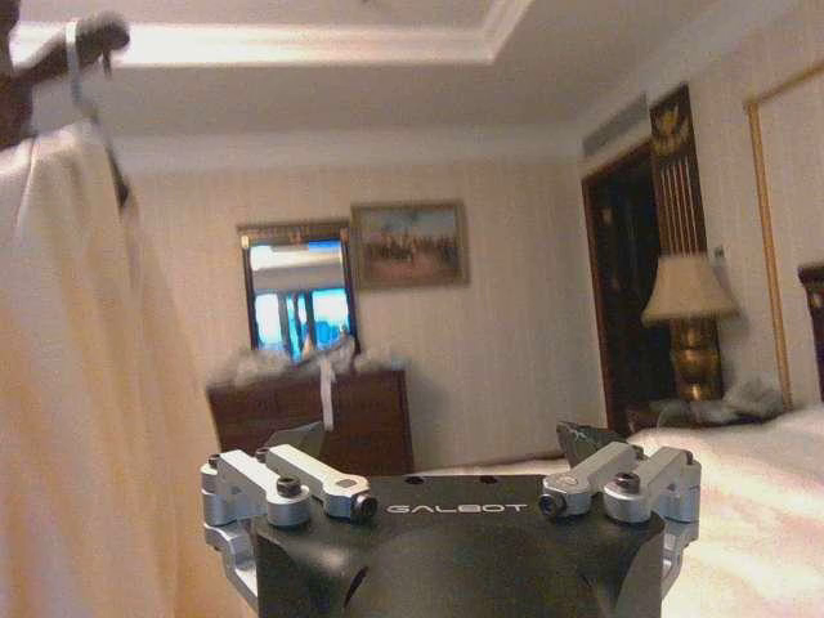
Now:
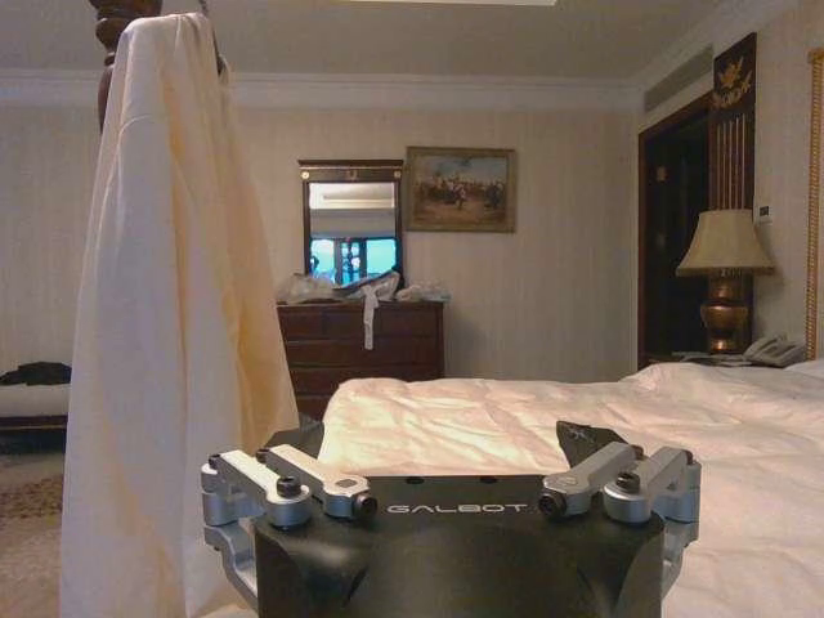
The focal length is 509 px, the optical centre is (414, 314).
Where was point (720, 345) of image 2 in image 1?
[694, 392]
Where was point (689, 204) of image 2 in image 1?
[638, 245]
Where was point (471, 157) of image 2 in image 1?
[419, 212]
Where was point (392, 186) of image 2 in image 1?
[338, 244]
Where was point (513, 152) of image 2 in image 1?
[460, 204]
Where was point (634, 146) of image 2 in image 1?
[578, 192]
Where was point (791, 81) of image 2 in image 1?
[728, 128]
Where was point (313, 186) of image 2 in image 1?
[254, 249]
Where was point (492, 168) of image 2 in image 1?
[441, 221]
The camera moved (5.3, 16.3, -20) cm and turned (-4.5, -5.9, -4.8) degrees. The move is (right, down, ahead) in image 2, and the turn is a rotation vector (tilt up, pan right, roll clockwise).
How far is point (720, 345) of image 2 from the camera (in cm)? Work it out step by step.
In image 1: (694, 392)
Lens distortion: small
Corrected for the turn = (694, 392) rotated by (4.5, 5.9, 4.8) degrees = (756, 382)
Disparity in y = 382 - 345 = 37 px
Pixels from centre = 382 - 314 = 68 px
Depth = (focal length * move down - pixels from centre * move ahead) / disparity = (509 * 16.3 - 68 * (-20)) / 37 = (8296.7 - (-1360)) / 37 = 9656.7 / 37 = 261.0 cm
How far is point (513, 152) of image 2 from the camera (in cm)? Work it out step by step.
In image 1: (460, 204)
Lens distortion: small
Corrected for the turn = (460, 204) rotated by (4.5, 5.9, 4.8) degrees = (526, 166)
Disparity in y = 166 - 152 = 14 px
Pixels from centre = 166 - 314 = -148 px
Depth = (focal length * move down - pixels from centre * move ahead) / disparity = (509 * 16.3 - (-148) * (-20)) / 14 = (8296.7 - 2960) / 14 = 5336.7 / 14 = 381.2 cm
